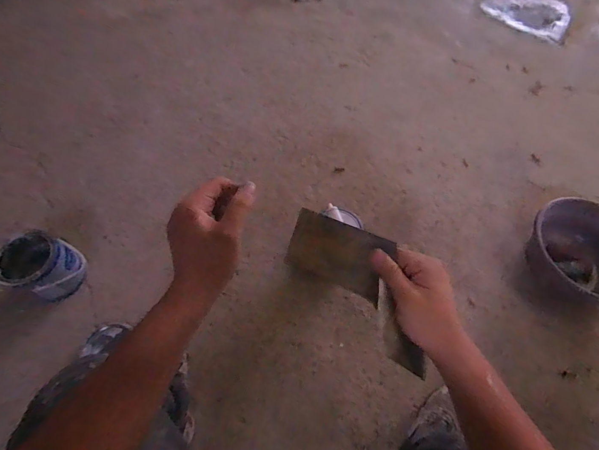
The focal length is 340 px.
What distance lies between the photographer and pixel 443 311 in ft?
1.116

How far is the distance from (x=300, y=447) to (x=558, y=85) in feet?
6.273

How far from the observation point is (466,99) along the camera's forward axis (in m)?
1.437

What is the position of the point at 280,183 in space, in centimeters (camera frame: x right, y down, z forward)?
(-6.4, -14.8, 120.8)

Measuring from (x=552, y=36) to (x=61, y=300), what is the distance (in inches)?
99.71

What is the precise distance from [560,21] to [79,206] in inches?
101.28

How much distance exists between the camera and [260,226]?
1117 millimetres

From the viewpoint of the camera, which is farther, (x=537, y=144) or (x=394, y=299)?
(x=537, y=144)

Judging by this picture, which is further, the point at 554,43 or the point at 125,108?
the point at 554,43

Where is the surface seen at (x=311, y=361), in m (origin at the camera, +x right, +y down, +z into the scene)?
(0.036, 0.387, 0.955)

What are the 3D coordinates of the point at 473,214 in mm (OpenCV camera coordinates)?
(630, -39, 1179)

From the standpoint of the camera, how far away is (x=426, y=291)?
13.58 inches

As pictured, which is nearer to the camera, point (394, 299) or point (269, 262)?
point (394, 299)

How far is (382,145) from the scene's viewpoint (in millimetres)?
1297

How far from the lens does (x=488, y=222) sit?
3.800 ft

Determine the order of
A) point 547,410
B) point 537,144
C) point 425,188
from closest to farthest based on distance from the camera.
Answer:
point 547,410 → point 425,188 → point 537,144

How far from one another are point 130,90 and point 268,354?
1.260m

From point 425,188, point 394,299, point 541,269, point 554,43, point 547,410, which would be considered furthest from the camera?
point 554,43

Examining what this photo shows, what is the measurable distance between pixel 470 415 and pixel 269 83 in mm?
1448

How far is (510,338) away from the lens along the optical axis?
0.967 metres

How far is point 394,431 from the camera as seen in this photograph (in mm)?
844

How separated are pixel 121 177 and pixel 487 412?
134.0cm

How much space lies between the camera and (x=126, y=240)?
3.599ft
